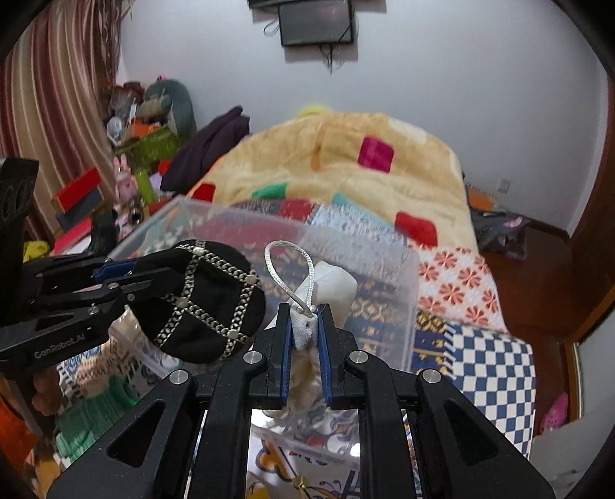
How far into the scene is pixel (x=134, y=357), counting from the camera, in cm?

Around 17.7 centimeters.

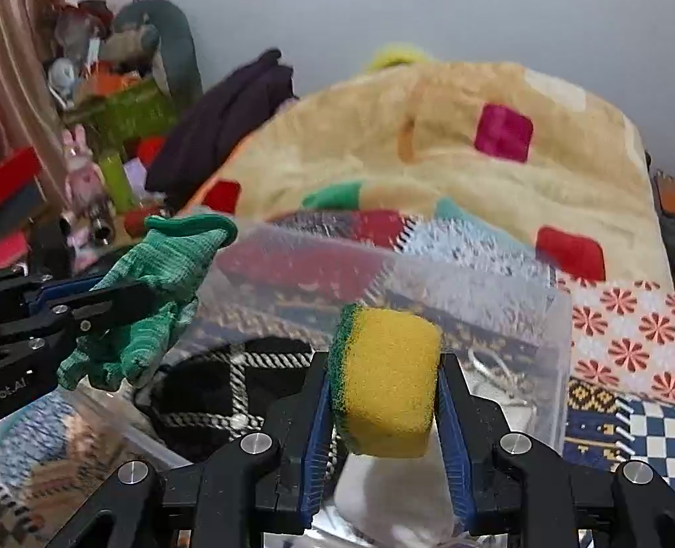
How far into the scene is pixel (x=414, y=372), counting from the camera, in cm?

Around 10.5 centimeters.

